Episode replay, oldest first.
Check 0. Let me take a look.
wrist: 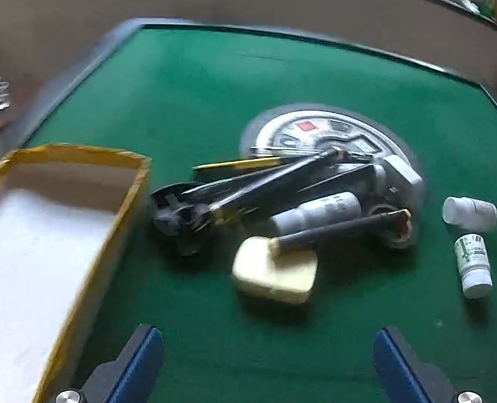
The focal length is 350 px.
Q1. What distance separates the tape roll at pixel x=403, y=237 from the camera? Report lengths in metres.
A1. 0.290

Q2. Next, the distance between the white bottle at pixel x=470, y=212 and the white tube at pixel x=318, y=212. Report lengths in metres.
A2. 0.169

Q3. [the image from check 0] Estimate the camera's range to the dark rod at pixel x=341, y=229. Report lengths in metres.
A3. 0.275

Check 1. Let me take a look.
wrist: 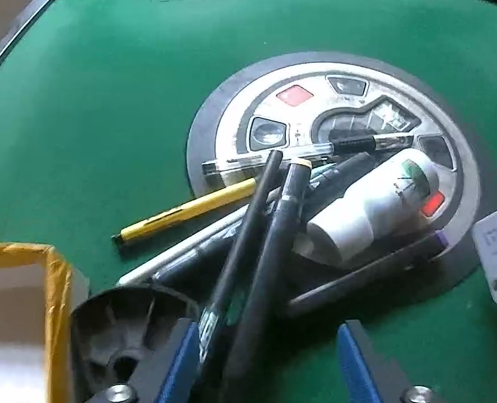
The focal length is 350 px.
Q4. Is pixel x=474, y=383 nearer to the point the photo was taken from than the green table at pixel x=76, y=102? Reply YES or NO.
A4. YES

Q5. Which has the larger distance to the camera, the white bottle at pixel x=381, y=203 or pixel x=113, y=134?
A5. pixel x=113, y=134

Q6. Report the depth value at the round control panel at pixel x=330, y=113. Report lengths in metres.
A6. 0.244

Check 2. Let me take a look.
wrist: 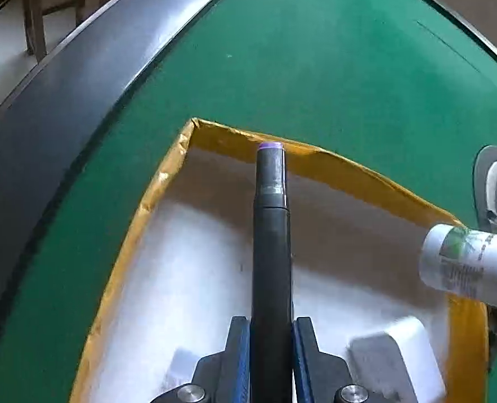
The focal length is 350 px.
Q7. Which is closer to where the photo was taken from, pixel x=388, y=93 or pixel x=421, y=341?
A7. pixel x=421, y=341

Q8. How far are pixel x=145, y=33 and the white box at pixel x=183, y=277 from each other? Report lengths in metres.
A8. 0.167

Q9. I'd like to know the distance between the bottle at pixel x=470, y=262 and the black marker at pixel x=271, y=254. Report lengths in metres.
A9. 0.089

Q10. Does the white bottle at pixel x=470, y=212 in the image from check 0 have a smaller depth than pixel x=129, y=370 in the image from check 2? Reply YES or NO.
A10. NO

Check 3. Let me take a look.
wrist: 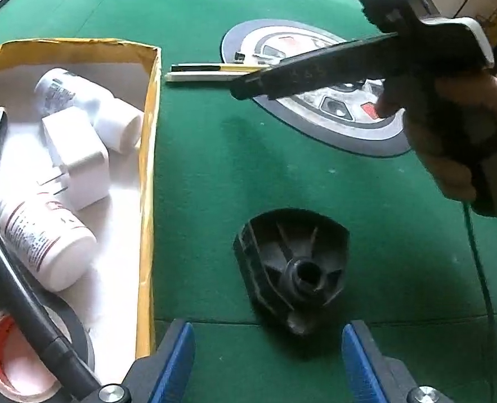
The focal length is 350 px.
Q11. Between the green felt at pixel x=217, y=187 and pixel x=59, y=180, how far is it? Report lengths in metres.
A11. 0.100

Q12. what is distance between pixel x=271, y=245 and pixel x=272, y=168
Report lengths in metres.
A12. 0.077

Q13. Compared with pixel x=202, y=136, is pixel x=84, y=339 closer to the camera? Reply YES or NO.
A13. YES

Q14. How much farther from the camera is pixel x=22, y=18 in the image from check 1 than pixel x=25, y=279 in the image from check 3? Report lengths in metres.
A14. 0.280

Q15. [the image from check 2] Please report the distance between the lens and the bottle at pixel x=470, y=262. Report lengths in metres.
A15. 0.127

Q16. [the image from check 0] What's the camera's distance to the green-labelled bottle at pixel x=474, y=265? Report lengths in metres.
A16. 0.261

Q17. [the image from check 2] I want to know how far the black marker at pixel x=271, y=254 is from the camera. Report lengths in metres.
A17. 0.122

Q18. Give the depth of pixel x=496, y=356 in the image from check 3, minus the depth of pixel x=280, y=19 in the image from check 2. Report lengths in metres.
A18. -0.071

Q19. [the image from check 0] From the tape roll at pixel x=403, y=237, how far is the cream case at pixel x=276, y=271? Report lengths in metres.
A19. 0.125

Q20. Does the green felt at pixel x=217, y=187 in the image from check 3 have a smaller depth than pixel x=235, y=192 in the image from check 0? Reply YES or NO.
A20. YES

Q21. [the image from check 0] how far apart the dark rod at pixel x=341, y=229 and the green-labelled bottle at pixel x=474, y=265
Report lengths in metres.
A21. 0.134

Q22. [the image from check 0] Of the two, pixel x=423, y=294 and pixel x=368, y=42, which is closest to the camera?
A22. pixel x=423, y=294

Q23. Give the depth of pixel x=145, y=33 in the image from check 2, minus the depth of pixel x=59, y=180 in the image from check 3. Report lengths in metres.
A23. 0.052

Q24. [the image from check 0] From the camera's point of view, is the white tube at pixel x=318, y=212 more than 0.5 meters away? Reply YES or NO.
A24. NO

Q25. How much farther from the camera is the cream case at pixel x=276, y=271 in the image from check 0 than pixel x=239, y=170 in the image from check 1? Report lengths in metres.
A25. 0.041

